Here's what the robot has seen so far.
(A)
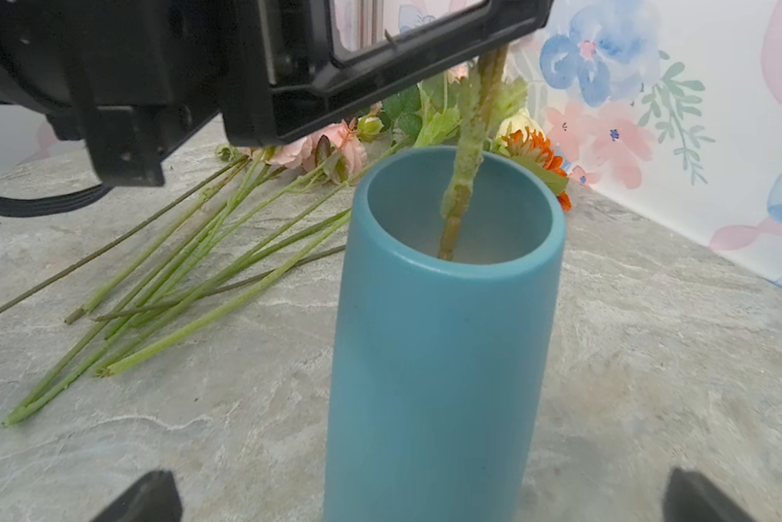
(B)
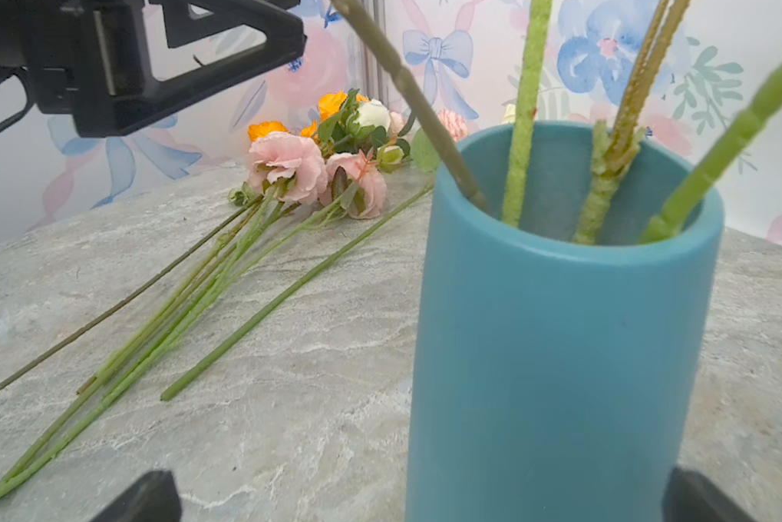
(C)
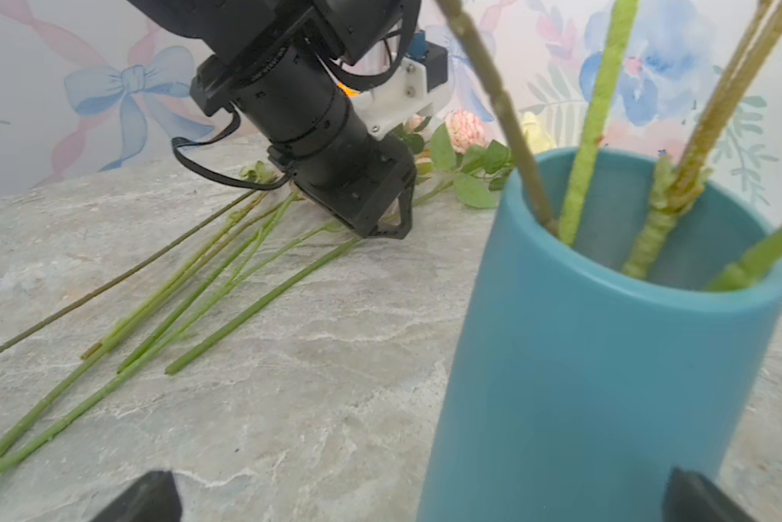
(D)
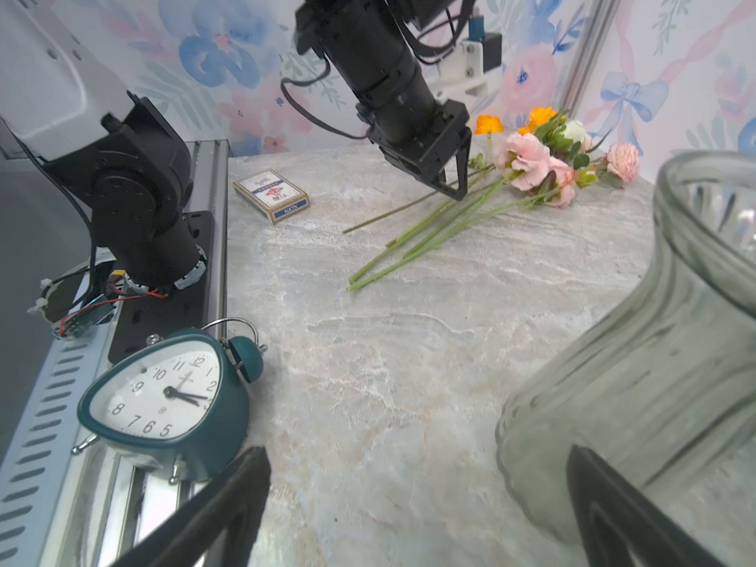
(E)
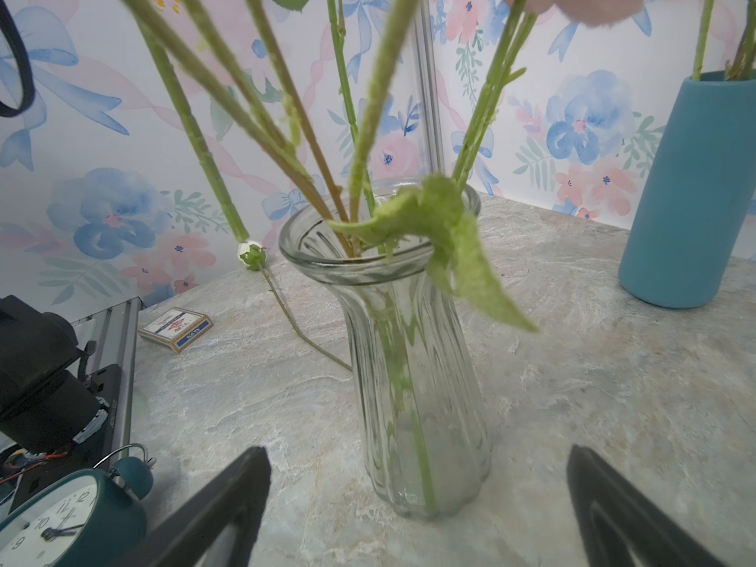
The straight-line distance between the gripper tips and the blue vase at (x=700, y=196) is 14.4 inches.
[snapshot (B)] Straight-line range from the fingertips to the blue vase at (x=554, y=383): 1.7 inches.
